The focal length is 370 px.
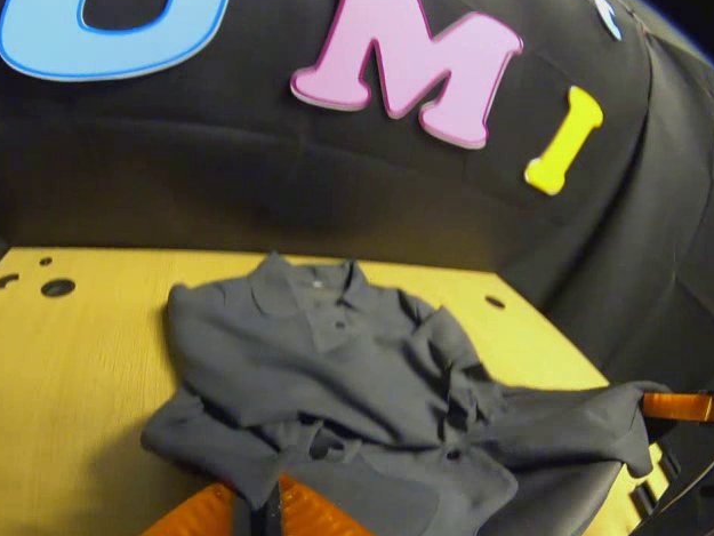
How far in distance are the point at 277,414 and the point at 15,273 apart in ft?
1.56

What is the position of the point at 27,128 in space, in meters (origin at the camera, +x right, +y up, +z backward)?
(-0.398, 0.235, -0.299)

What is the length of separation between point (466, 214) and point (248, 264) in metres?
0.44

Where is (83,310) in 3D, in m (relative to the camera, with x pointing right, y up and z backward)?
(-0.338, -0.052, -0.361)

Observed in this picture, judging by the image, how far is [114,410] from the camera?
0.827 ft

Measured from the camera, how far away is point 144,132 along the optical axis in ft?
1.28

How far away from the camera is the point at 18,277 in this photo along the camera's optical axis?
37.1 centimetres

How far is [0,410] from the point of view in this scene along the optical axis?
187 mm

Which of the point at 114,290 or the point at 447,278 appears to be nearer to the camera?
the point at 114,290

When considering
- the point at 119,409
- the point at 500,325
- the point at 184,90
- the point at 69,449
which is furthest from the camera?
the point at 500,325

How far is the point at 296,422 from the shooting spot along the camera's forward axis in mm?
290

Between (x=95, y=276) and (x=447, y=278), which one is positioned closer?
(x=95, y=276)

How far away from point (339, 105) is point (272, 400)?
0.43 meters

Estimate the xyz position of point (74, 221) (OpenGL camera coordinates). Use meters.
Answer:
(-0.433, 0.103, -0.449)

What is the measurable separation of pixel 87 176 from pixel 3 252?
0.837 ft

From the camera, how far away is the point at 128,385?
28.4 cm

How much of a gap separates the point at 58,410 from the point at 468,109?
0.71 metres

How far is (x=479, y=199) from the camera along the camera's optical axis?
692 millimetres

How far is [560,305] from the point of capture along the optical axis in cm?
94.4

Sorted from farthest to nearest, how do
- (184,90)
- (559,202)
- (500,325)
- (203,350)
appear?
(559,202) > (500,325) > (184,90) > (203,350)

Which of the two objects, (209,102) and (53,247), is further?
(53,247)

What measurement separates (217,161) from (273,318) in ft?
0.86

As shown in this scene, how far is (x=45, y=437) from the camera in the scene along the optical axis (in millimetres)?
192
